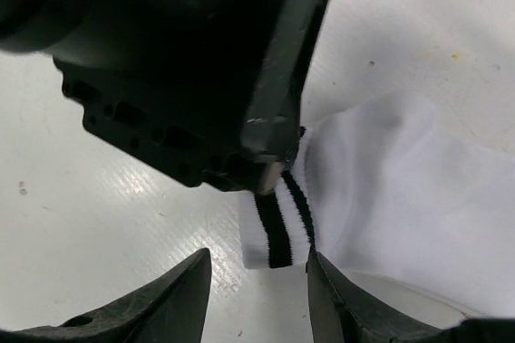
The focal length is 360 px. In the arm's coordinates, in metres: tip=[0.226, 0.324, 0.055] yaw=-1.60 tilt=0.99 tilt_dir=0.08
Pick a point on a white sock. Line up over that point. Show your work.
White sock: at (422, 208)
Going straight down, the gripper lands at: (270, 258)
Offset right in the picture ~ 0.077 m
Offset up in the picture ~ 0.026 m
Picture right, in the arm's axes = (cos(yaw), sin(yaw)) = (cos(-1.60), sin(-1.60)) = (-0.029, -1.000)
Picture up, in the arm's axes = (-sin(yaw), cos(yaw)) = (1.000, -0.029)
Move = offset right * picture right + offset up * picture up = 0.077 * (-0.029, -1.000) + 0.026 * (1.000, -0.029) = (0.024, -0.078) m
Target = tip + move = (0.226, 0.324) + (0.024, -0.078) = (0.250, 0.246) m
Length of the move = sqrt(0.024**2 + (-0.078)**2) = 0.082 m
Lined up before the move (within 0.02 m)? 0.082 >= 0.02, so no
